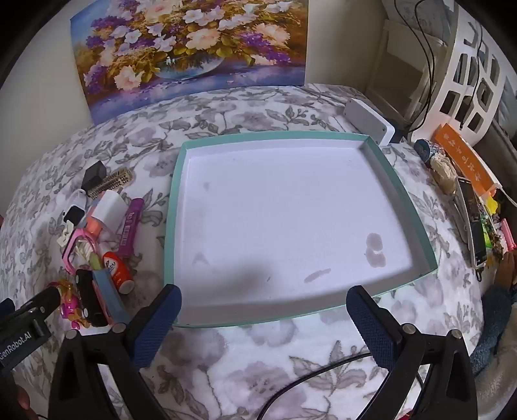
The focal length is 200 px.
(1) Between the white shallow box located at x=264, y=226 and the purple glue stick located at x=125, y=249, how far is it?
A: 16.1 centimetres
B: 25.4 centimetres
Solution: A
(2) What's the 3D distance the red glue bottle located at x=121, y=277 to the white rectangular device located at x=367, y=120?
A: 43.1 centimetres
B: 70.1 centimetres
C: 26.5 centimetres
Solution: A
